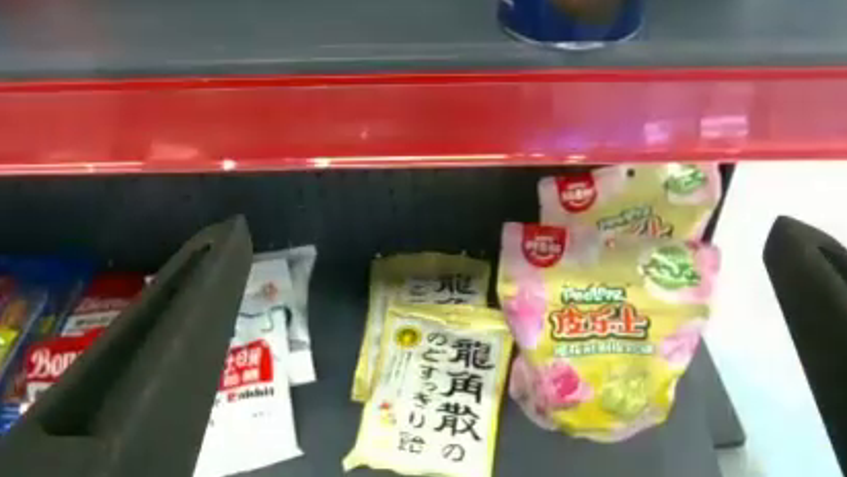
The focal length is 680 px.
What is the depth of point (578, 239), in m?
0.545
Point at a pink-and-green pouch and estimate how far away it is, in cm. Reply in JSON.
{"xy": [611, 305], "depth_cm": 54.7}
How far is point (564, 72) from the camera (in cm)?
28.3
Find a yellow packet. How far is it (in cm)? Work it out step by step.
Position in the image: (440, 379)
Opposite edges: (377, 382), (499, 401)
Span in the image = sqrt((499 - 377)^2 + (401 - 382)^2) = 123 px
Real span ≈ 11.7 cm
Depth = focal length * real span / span in the image = 680 * 11.7 / 123 = 64.7 cm
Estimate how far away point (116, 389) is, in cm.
8.4
